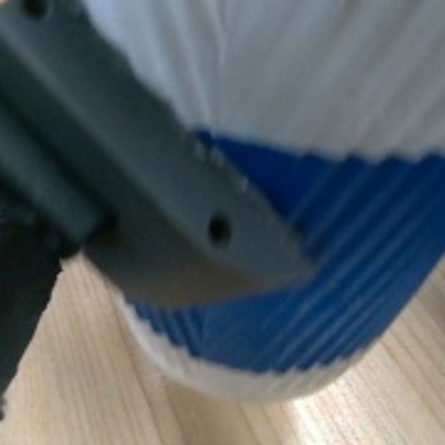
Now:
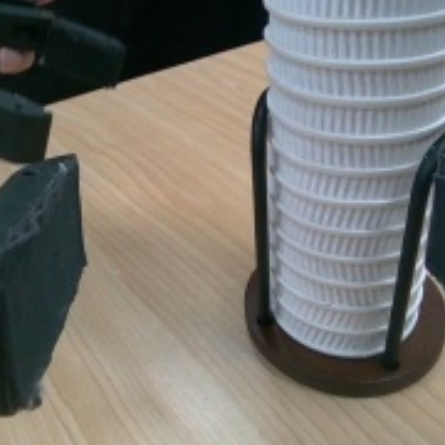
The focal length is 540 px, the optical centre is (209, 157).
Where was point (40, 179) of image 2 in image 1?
on the gripper
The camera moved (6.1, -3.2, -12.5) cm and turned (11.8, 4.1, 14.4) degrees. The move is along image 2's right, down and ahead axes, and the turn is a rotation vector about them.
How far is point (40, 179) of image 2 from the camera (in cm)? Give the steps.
In image 1: it moves with the camera, so can't triangulate
Estimated depth: about 8.8 cm
